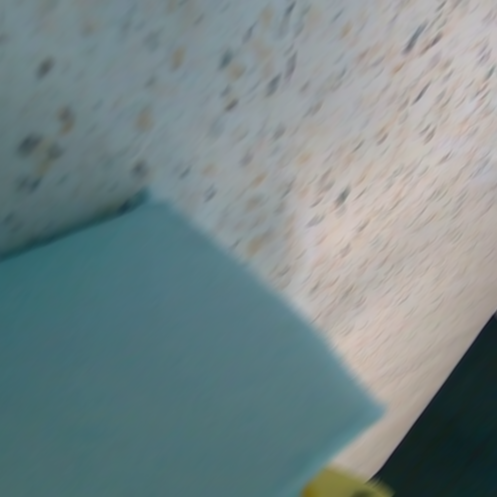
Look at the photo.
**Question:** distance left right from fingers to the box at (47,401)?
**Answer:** Left: 14 mm.

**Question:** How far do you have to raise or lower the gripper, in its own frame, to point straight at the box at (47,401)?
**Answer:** Up: 44 mm.

